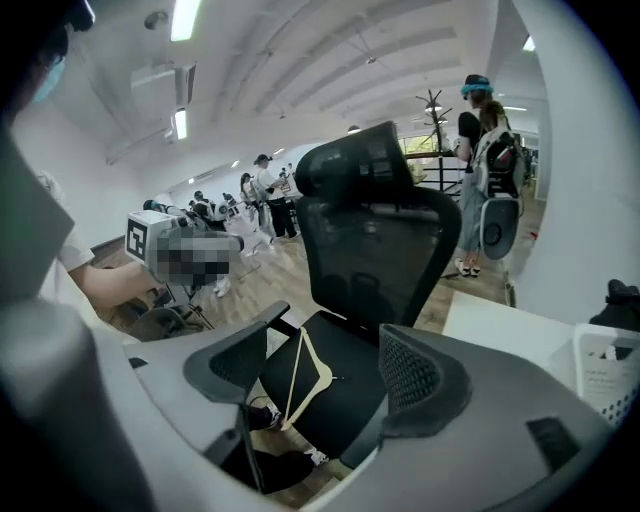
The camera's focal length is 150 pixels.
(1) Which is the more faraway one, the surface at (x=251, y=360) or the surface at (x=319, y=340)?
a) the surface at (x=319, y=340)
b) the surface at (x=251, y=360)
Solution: a
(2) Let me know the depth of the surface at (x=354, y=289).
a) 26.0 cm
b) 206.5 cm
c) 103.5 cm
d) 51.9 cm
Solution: d
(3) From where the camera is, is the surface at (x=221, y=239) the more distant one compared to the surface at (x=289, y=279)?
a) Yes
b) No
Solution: b
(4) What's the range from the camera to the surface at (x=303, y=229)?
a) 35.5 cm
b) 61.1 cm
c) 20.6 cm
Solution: b
